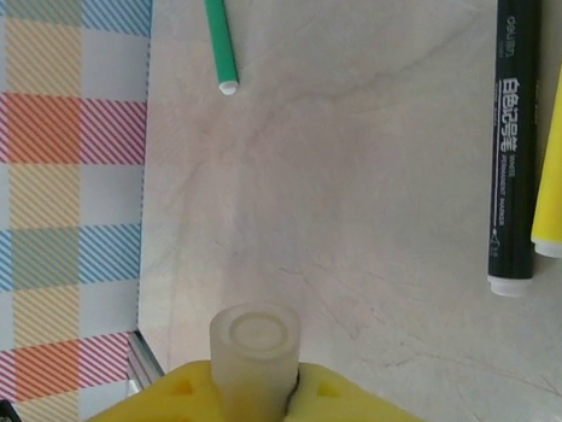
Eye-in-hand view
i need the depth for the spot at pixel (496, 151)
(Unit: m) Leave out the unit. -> 0.19
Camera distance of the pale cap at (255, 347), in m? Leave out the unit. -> 0.08
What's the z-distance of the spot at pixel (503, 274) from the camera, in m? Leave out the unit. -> 0.19
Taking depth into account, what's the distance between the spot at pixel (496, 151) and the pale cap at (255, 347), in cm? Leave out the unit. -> 15
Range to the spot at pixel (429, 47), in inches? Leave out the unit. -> 9
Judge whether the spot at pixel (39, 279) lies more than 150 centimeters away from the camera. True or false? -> false
